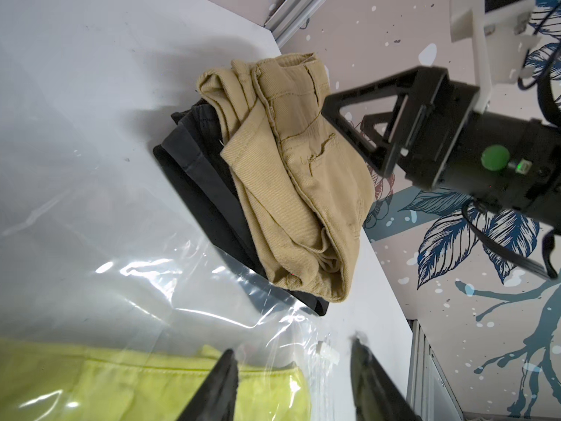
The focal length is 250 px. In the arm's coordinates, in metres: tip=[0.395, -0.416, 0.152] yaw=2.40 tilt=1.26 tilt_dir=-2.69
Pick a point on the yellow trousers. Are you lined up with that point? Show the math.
Yellow trousers: at (96, 391)
Where the gripper would land if lowered vertically: (174, 374)
Gap right in the picture ≈ -0.037 m
Gap up in the picture ≈ -0.010 m
Picture right, in the arm's axes = (cos(yaw), sin(yaw)) = (cos(2.40), sin(2.40)) = (-0.737, 0.675)
Picture up, in the arm's axes = (-sin(yaw), cos(yaw)) = (-0.675, -0.737)
Move = gap right × picture right + gap up × picture up = -0.037 × (-0.737, 0.675) + (-0.010) × (-0.675, -0.737) = (0.034, -0.018) m
New position = tip + move = (0.395, -0.416) + (0.034, -0.018) = (0.429, -0.434) m
Distance to move = √(0.034² + (-0.018)²) = 0.038 m
Lined up (within 0.02 m)? 0.038 ≥ 0.02, so no
